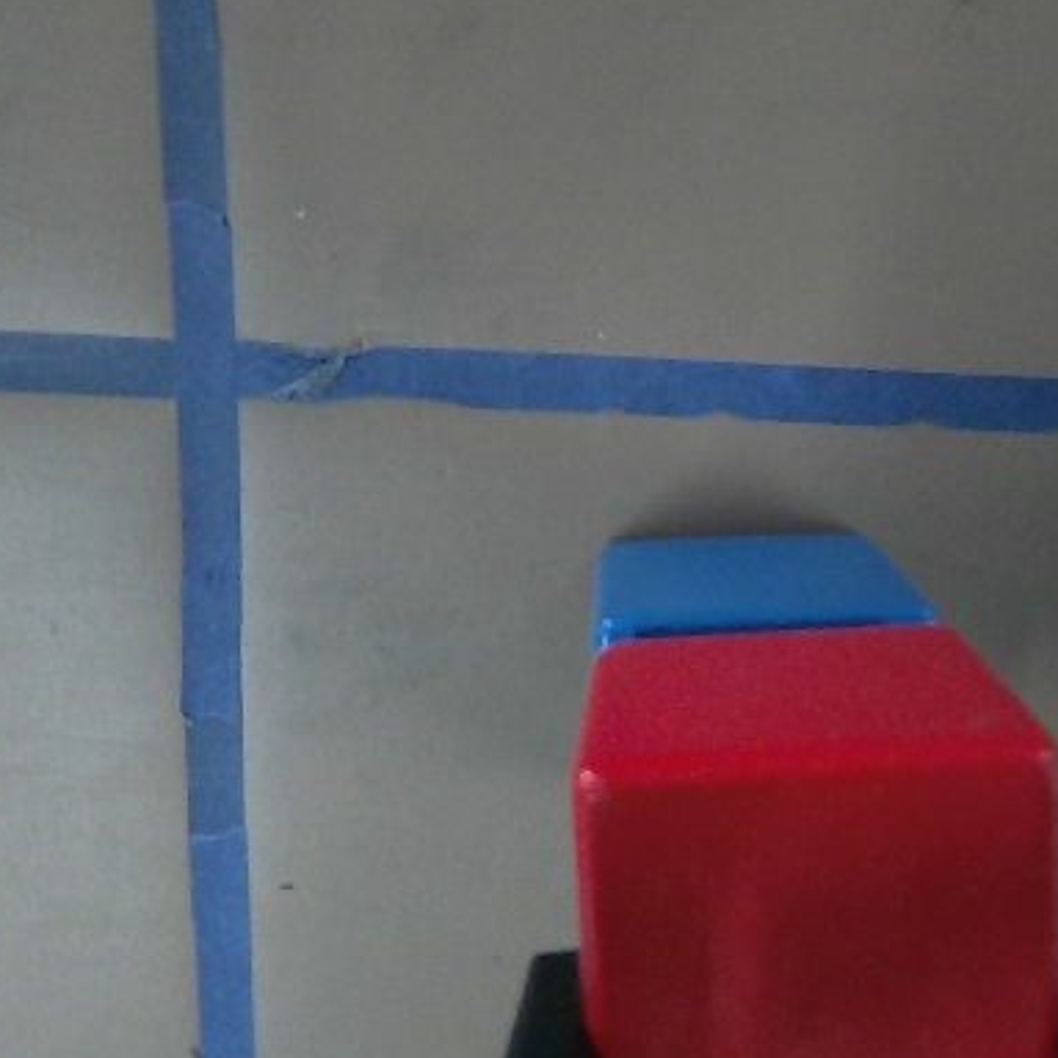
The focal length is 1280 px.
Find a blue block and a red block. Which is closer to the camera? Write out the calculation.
Blue block: at (741, 589), depth ≈ 19.3 cm
Red block: at (810, 915), depth ≈ 12.7 cm
Comparison: 12.7 < 19.3
Closer: red block
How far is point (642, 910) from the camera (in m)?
0.126
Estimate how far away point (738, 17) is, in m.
0.208
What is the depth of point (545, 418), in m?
0.221
